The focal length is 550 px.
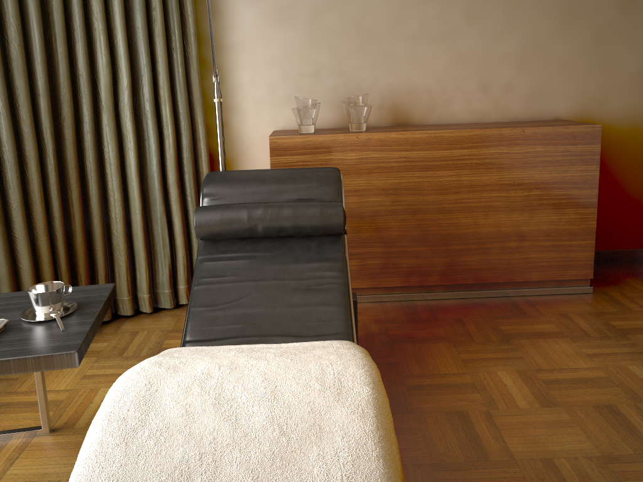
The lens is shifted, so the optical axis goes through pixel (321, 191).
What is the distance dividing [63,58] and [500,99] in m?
2.29

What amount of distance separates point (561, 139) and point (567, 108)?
0.52 m

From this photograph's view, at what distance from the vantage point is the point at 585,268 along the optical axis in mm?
2920

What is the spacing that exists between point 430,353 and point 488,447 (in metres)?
0.63

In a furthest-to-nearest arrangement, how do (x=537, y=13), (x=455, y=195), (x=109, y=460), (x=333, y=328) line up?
(x=537, y=13) > (x=455, y=195) > (x=333, y=328) > (x=109, y=460)

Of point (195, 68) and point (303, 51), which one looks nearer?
point (195, 68)

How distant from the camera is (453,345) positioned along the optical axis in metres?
2.43

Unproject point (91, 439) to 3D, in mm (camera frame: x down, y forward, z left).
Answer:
(485, 1082, 448)

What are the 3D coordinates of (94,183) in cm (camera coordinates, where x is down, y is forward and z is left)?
(-4, 263, 108)

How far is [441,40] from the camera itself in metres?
3.12

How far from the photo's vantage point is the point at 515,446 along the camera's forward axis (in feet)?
5.73

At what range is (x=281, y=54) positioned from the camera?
3116 mm

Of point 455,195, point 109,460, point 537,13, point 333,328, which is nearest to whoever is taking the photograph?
point 109,460

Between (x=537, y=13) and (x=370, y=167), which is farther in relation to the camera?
(x=537, y=13)

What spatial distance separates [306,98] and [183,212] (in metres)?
0.88

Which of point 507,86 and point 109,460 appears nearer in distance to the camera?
point 109,460

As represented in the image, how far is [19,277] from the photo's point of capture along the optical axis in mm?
2376

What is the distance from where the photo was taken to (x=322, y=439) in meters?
1.06

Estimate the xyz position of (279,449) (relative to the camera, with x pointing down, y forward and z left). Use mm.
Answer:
(487, 1047, 79)

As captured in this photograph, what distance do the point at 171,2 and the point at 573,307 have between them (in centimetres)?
253

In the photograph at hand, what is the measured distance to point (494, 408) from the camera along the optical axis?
1953mm

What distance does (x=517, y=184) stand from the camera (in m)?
2.83

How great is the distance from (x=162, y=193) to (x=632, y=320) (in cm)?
236
